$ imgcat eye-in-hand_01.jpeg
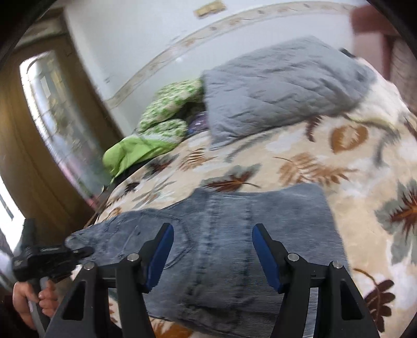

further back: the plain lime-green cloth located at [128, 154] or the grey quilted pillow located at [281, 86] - The plain lime-green cloth
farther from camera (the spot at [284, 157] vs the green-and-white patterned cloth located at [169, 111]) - The green-and-white patterned cloth located at [169, 111]
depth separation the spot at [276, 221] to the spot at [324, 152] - 9.1 cm
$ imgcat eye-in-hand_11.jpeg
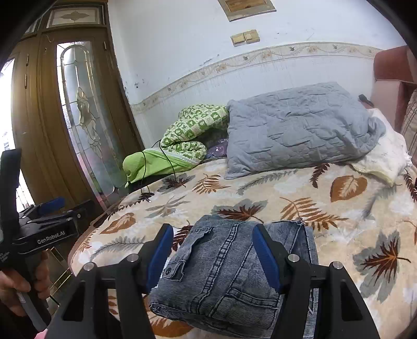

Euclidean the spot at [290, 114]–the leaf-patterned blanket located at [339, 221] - 42.7 cm
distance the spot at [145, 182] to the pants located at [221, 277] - 62.4 cm
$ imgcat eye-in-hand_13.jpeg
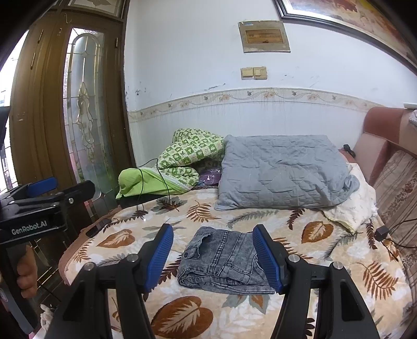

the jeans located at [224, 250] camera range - 40.2 cm
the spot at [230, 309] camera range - 27.4 cm
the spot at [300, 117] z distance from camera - 85.4 cm
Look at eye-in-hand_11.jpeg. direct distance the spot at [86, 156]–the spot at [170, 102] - 73.0 cm
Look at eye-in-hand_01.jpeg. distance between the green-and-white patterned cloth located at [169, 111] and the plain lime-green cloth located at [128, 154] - 26.2 cm
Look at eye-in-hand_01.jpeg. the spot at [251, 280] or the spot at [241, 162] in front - The spot at [251, 280]
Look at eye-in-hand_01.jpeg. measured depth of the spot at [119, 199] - 55.5 cm
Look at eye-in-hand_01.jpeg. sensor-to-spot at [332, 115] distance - 36.4 cm
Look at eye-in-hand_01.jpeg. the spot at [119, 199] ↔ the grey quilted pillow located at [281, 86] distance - 69.4 cm
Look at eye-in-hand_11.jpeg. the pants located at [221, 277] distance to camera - 18.9 cm
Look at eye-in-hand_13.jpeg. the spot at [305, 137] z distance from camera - 67.9 cm
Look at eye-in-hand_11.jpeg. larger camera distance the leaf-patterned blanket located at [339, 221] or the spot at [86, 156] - The spot at [86, 156]
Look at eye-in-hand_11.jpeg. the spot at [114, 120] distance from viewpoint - 102.1 cm
